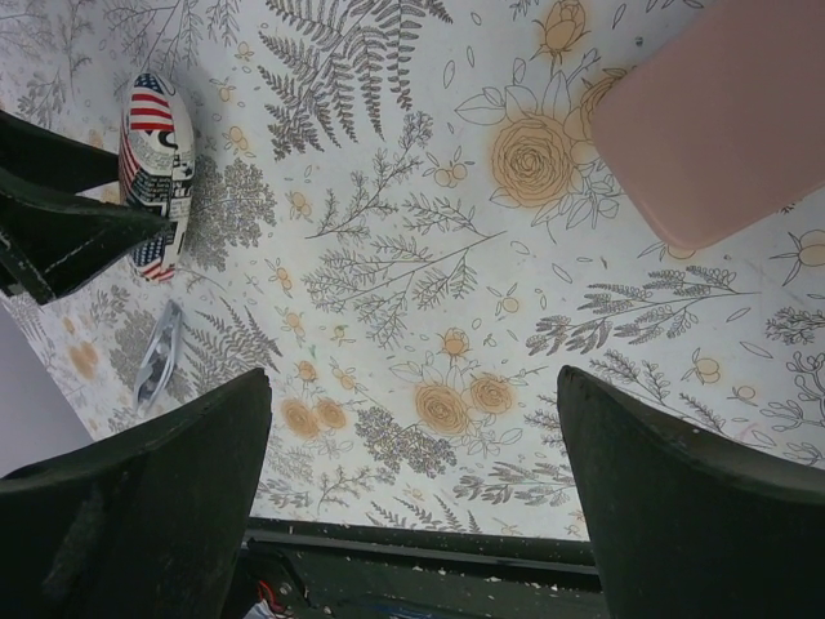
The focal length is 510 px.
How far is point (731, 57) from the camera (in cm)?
16.0
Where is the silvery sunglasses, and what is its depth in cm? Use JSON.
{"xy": [157, 355], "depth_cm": 44.5}
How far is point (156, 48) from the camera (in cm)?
32.6
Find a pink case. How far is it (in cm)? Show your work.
Location: (716, 129)
Opposite edges: (686, 30), (784, 207)
Size in pixels = √((784 - 686)² + (207 - 30)²) = 202 px
True size ≈ 6.8 cm
Depth = focal length · true size / size in pixels = 510 · 6.8 / 202 = 17.2 cm
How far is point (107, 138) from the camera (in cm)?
39.3
